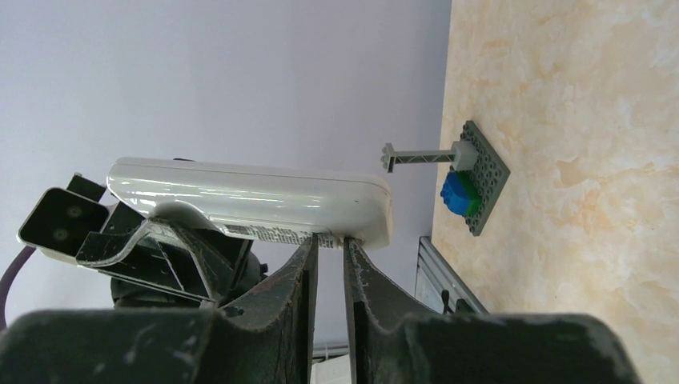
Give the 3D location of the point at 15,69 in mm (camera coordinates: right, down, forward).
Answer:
(-544, -210, 576)

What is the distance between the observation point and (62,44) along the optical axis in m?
0.572

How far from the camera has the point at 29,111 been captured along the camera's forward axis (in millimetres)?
601

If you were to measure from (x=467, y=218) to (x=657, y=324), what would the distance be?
0.940 feet

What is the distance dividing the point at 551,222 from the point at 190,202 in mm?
376

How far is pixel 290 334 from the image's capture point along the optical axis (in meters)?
0.061

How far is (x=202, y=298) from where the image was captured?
0.715 feet

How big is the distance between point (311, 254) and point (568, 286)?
35.1cm

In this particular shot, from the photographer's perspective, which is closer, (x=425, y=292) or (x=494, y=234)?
(x=494, y=234)

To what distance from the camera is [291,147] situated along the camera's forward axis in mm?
682

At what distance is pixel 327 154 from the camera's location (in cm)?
69.6

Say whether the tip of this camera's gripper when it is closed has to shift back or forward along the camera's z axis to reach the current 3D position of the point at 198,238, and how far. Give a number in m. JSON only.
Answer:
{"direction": "forward", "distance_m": 0.022}

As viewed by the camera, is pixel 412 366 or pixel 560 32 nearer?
pixel 412 366

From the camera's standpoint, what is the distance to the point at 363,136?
692mm

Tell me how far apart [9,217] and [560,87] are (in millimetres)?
930

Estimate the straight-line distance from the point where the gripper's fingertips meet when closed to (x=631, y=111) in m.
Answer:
0.290

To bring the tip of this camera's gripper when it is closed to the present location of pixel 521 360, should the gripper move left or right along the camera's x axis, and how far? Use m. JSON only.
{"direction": "right", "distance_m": 0.021}

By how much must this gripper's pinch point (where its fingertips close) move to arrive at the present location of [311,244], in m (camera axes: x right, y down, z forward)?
(-0.007, -0.002, -0.021)

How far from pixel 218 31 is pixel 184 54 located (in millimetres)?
72

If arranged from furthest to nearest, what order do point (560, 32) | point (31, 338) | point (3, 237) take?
point (3, 237)
point (560, 32)
point (31, 338)

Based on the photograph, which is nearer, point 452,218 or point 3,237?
point 452,218

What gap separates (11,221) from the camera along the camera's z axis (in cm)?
66.3

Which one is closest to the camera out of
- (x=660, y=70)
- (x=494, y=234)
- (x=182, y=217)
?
(x=182, y=217)

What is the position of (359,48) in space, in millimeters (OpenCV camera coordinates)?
(36, -268, 635)

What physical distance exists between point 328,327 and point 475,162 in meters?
0.546

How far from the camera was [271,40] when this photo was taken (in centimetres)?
61.2

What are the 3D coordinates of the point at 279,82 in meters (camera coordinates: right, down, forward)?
(-0.111, -0.208, 0.638)
